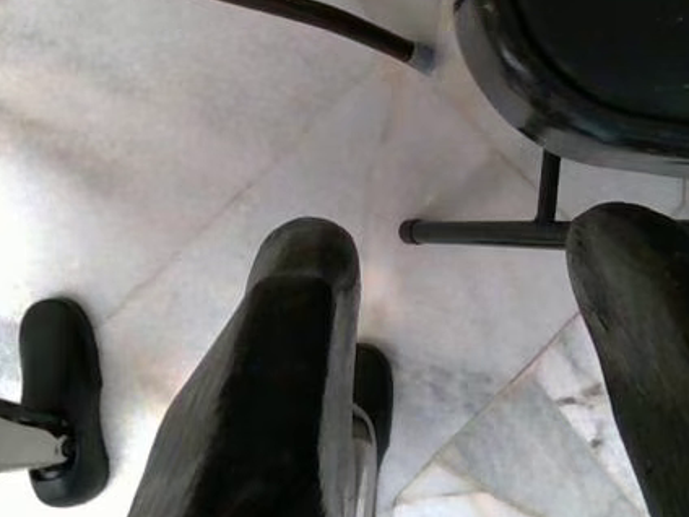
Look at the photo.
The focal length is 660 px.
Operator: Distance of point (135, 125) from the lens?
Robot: 659 millimetres
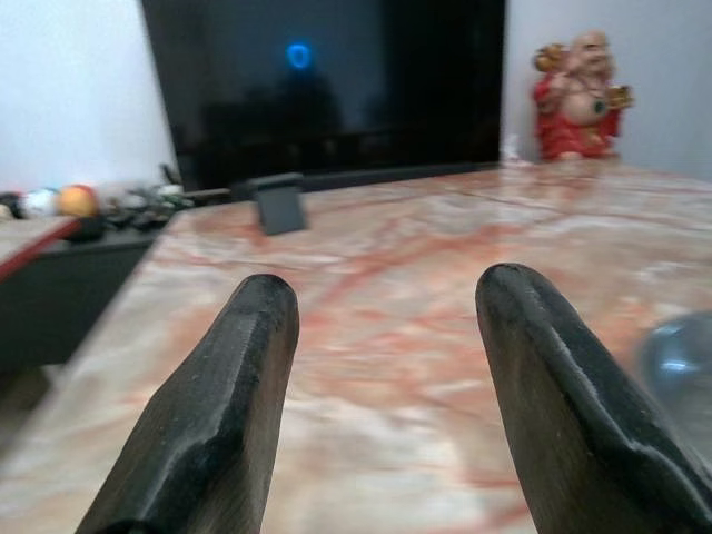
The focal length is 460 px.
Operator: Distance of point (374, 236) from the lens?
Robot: 602 millimetres
